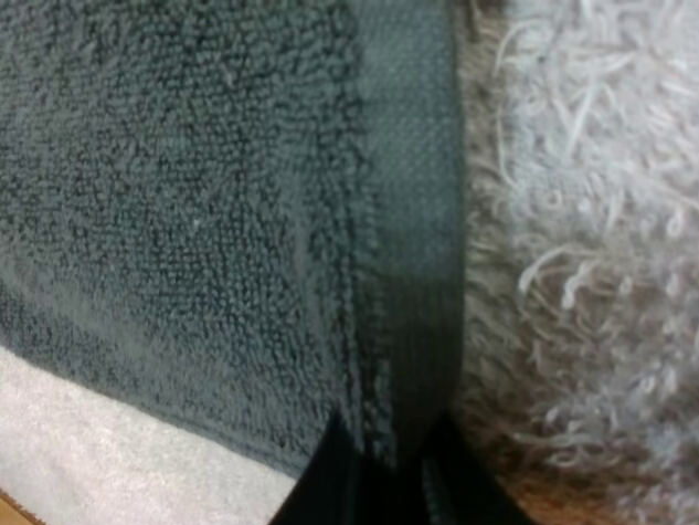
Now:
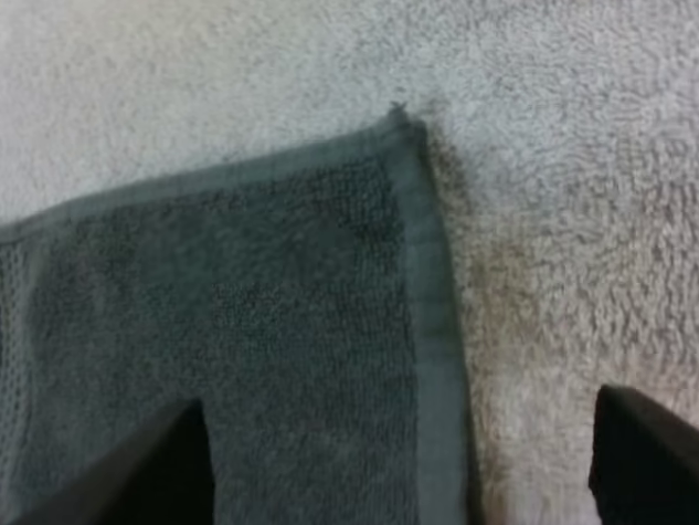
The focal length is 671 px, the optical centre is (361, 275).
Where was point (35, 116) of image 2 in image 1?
out of view
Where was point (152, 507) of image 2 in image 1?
on the gripper
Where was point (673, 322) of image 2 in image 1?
out of view
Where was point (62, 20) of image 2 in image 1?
out of view
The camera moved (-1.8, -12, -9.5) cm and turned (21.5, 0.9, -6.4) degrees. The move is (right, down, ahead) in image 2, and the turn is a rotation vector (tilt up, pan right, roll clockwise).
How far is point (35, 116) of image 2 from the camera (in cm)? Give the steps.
Match in image 1: out of view, so can't triangulate
Depth by eye ~ 29.6 cm
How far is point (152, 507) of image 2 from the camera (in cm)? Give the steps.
Match in image 1: it moves with the camera, so can't triangulate
Depth by eye ~ 8.6 cm
